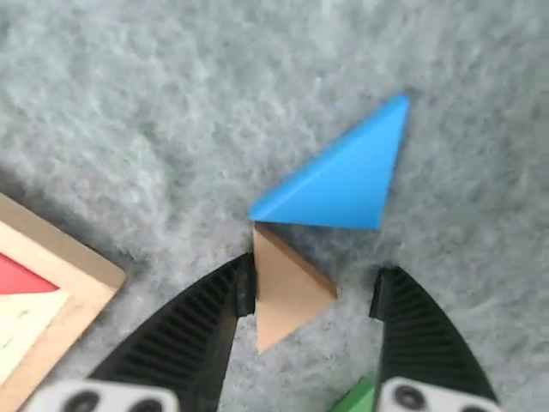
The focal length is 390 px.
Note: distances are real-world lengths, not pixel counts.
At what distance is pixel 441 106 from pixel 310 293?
6.1 centimetres

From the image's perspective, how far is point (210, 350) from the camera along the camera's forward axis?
8.9 cm

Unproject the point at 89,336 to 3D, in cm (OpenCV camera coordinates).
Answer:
(-6.3, 4.7, 13.8)

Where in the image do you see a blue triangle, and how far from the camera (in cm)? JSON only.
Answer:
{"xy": [339, 180], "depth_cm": 9.6}

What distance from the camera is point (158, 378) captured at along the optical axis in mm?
79

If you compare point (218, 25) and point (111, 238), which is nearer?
point (218, 25)

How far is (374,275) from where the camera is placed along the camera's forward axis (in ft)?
0.40

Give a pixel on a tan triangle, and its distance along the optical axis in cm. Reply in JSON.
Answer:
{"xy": [287, 295], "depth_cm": 11.4}

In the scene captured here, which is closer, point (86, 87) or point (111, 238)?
point (86, 87)

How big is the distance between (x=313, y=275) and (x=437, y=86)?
0.06 meters

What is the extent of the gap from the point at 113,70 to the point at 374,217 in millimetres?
74

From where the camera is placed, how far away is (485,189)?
10.6 centimetres

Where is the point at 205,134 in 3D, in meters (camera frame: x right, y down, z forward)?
(-0.017, -0.017, 0.101)

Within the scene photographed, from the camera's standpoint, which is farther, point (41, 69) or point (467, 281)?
point (467, 281)

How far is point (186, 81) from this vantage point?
9.6 cm

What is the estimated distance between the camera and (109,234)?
0.12 meters

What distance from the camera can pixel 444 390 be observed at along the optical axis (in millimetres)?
74

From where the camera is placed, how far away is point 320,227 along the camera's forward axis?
114 millimetres

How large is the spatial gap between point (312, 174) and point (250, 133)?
20mm
